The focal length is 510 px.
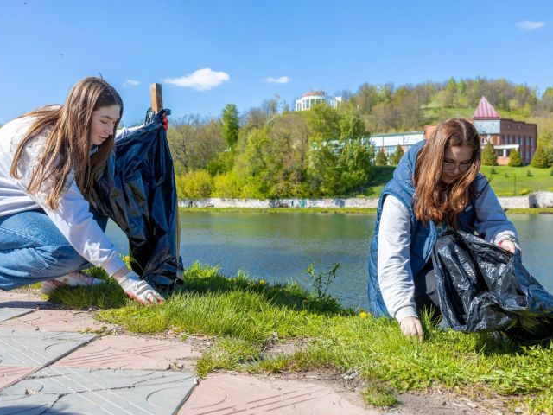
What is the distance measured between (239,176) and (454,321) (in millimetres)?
51567

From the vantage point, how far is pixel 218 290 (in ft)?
11.8

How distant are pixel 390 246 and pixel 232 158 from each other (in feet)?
192

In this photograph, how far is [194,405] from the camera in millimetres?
1721

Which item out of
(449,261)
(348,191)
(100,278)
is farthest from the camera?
(348,191)

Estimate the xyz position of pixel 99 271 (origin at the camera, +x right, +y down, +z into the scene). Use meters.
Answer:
(-1.54, 0.55, 4.42)

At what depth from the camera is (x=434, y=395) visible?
188cm

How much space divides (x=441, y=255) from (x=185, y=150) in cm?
6006

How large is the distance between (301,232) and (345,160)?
1230 inches

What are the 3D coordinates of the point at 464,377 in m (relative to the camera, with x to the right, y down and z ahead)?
(0.72, 0.65, 1.95)

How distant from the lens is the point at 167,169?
377 cm

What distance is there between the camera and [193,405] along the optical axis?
5.65ft

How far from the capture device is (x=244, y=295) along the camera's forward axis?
3372 mm

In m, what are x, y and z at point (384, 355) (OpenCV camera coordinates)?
(0.46, 0.63, 2.16)

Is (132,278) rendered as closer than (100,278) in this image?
Yes

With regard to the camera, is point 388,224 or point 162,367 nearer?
point 162,367

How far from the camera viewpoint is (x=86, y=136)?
113 inches

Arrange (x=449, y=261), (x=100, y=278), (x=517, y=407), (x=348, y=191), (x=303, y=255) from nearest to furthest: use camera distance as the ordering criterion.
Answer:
(x=517, y=407) < (x=449, y=261) < (x=100, y=278) < (x=303, y=255) < (x=348, y=191)

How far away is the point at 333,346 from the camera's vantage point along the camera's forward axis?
2400 millimetres

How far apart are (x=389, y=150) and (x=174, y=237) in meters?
77.7

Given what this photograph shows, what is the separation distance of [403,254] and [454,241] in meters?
0.28

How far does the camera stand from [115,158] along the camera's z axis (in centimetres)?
346

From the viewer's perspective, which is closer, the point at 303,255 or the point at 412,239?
the point at 412,239
